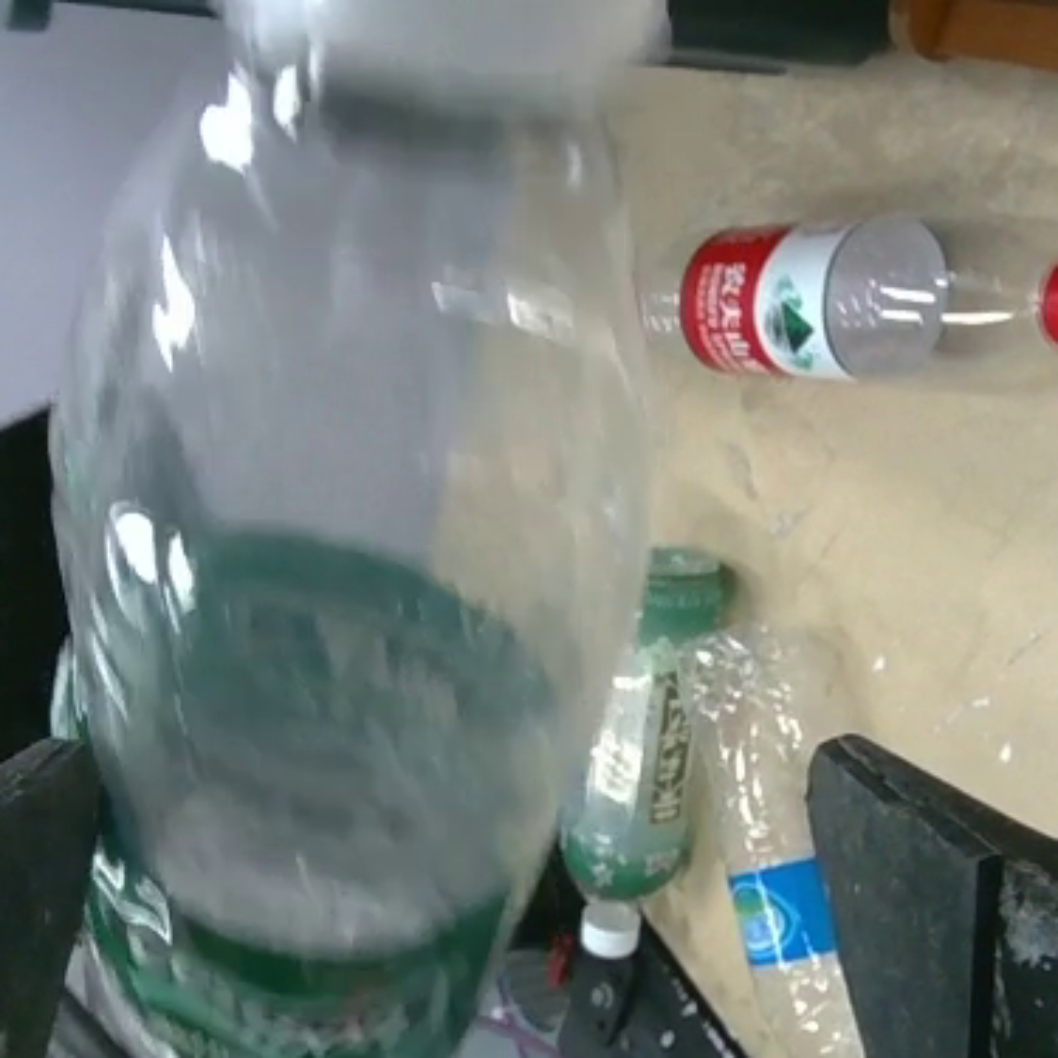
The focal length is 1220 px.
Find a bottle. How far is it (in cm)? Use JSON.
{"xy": [895, 297], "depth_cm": 44.2}
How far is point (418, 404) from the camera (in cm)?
10.6
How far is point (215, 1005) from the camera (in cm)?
13.8
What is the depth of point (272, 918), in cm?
12.7
